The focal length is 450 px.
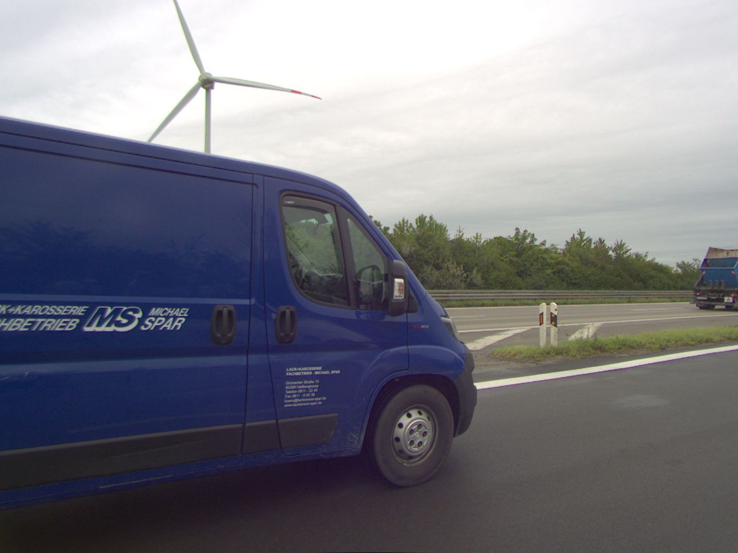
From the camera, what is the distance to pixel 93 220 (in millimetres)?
2373

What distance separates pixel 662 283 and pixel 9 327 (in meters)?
51.0

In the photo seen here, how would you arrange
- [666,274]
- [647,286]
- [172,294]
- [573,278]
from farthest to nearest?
[666,274]
[647,286]
[573,278]
[172,294]

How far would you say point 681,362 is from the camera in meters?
8.39

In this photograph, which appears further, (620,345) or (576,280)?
(576,280)

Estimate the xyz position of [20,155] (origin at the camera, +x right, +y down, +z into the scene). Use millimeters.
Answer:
(-1735, -576, 2284)

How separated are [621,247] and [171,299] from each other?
2061 inches

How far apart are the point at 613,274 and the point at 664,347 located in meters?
33.0

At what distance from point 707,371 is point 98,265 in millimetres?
9134

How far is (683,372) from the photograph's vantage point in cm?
751

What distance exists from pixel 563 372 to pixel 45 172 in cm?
726

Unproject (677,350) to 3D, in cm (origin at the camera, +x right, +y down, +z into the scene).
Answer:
(659, 153, 960)

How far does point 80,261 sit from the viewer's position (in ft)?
6.99

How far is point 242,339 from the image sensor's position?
285 centimetres

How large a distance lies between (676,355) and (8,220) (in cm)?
1051

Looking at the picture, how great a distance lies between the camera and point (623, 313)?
20072 mm

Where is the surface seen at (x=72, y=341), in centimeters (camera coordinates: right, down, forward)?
(-146, 31, 224)

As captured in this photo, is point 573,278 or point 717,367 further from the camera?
point 573,278

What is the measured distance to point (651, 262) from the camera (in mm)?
46318

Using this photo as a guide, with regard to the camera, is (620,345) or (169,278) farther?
(620,345)

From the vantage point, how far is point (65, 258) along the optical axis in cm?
229

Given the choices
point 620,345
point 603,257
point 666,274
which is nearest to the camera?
point 620,345

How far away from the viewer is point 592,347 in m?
9.57
